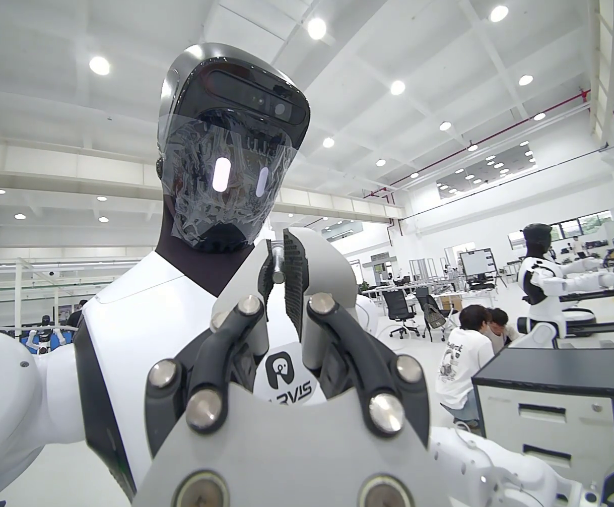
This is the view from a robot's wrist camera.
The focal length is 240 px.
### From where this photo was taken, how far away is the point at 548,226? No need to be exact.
1.3 m

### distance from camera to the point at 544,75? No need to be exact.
3.6 m

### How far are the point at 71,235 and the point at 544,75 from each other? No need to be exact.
9.7 m

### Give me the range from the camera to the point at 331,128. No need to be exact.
4.4 m

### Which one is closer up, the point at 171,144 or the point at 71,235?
the point at 171,144

